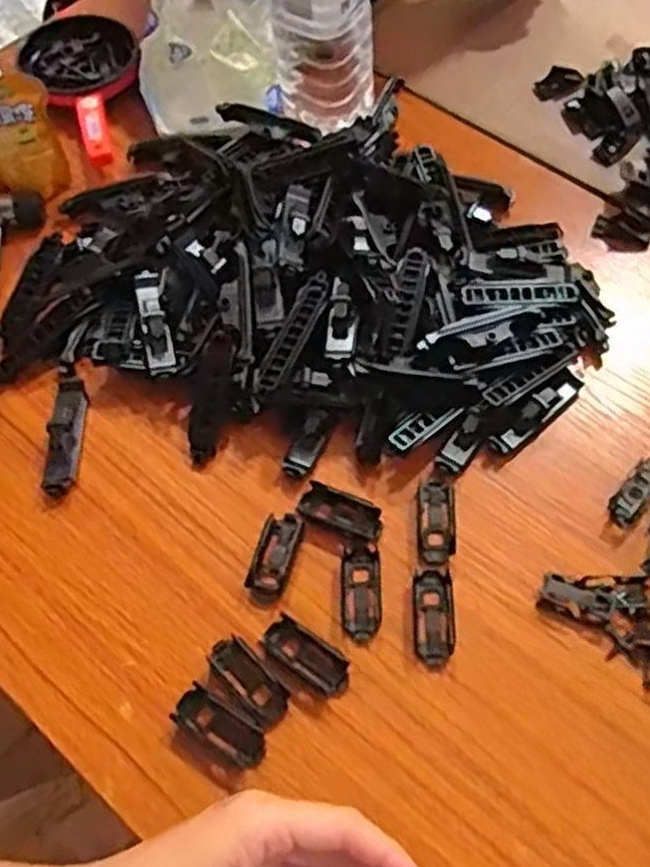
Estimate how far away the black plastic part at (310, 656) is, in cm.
41.8
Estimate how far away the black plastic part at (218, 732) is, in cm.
40.0
